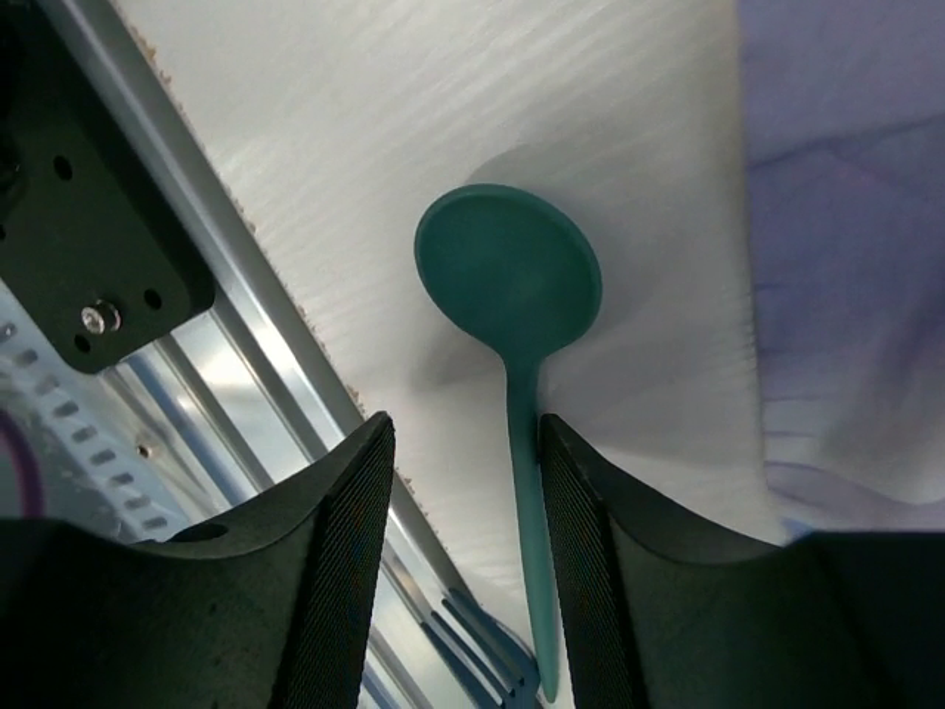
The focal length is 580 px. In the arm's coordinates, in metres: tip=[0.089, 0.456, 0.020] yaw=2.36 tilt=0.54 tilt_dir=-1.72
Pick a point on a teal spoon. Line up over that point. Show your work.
Teal spoon: at (507, 266)
Where the gripper would land: (474, 409)
Offset right in the image ≈ 0.009 m
Offset up in the image ≈ 0.043 m
Image right, in the arm's axes = (cos(yaw), sin(yaw)) = (cos(2.36), sin(2.36)) = (-0.710, 0.704)
Image up, in the arm's axes = (-sin(yaw), cos(yaw)) = (-0.704, -0.710)
Move = offset right × image right + offset up × image up = 0.009 × (-0.710, 0.704) + 0.043 × (-0.704, -0.710) = (-0.037, -0.024) m
Goal = tip + move = (0.089, 0.456) + (-0.037, -0.024) = (0.052, 0.432) m
Distance to move = √((-0.037)² + (-0.024)²) = 0.044 m
Lined up already (within 0.02 m)? 0.044 ≥ 0.02, so no
